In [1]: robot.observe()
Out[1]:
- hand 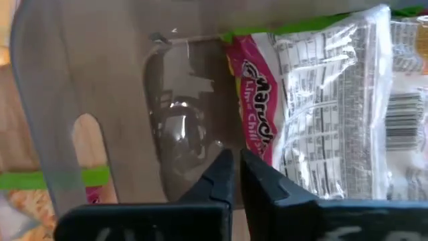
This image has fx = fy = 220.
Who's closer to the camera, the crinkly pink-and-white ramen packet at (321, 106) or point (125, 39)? crinkly pink-and-white ramen packet at (321, 106)
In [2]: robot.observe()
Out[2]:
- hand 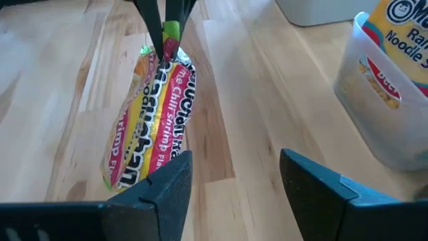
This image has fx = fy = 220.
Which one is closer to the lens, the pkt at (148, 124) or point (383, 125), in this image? pkt at (148, 124)
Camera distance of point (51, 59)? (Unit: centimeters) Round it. 34
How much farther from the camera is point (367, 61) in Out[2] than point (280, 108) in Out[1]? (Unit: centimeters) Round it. 8
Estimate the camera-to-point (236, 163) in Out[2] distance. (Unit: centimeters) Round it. 21
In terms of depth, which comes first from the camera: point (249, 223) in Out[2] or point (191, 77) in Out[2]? point (191, 77) in Out[2]
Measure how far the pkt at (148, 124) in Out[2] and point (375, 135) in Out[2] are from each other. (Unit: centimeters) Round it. 20
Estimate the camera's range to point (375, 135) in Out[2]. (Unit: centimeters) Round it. 20
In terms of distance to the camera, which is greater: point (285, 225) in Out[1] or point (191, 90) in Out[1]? point (191, 90) in Out[1]
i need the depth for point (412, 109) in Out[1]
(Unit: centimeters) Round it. 13
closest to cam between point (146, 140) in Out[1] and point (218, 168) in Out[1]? point (218, 168) in Out[1]
